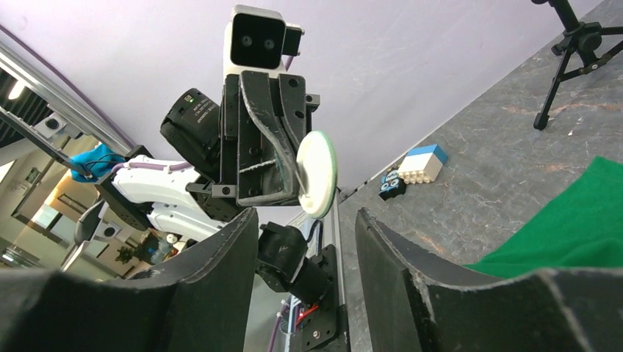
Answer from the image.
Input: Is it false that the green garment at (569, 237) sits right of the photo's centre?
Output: no
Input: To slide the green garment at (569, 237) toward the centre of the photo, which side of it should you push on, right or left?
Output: right
